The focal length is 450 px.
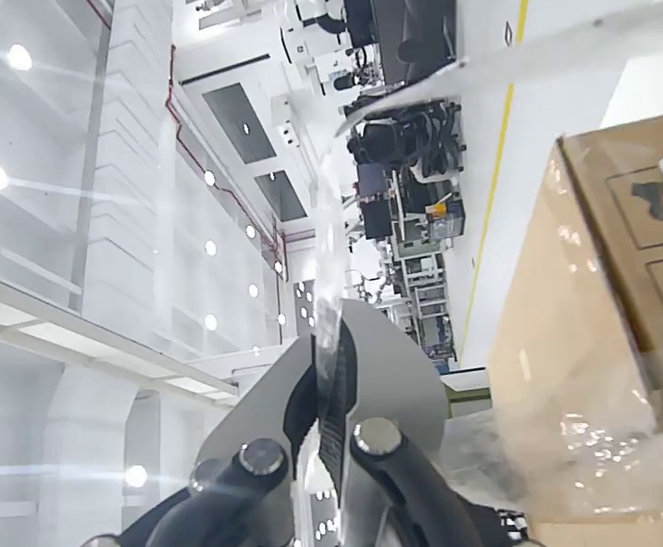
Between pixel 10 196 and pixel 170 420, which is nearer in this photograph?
pixel 10 196

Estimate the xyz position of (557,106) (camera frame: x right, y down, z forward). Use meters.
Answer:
(0.967, -0.714, 1.964)

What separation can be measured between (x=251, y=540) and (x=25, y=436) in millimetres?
4570

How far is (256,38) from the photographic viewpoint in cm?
572.0

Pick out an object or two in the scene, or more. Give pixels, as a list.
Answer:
- clear tape strip (327, 234)

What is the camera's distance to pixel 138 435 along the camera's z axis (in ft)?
15.21

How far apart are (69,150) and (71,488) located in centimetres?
322.3

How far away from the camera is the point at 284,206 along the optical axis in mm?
7260

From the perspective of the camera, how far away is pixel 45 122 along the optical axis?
4.26 metres

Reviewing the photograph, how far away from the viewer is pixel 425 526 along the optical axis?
0.222ft

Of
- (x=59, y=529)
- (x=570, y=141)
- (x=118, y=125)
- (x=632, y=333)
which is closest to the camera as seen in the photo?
(x=632, y=333)

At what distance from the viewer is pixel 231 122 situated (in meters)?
6.52

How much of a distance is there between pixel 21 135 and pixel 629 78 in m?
4.84

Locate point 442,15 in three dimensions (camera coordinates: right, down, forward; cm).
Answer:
(76.3, -179.7, 327.9)

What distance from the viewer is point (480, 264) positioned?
3.70 metres

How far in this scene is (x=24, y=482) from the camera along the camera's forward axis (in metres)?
3.44

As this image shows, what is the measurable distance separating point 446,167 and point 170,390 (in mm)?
3804

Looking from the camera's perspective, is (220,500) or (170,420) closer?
(220,500)
